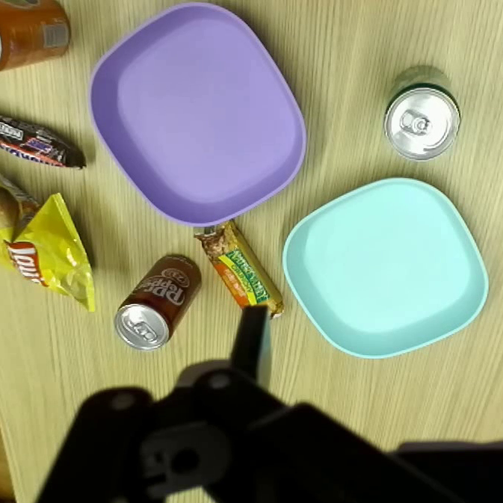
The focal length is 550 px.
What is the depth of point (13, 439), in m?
0.771
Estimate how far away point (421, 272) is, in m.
0.570
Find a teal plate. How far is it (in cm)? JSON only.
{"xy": [384, 270], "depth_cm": 57.4}
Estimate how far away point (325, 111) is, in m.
0.509
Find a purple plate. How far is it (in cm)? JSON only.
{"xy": [198, 118], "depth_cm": 52.5}
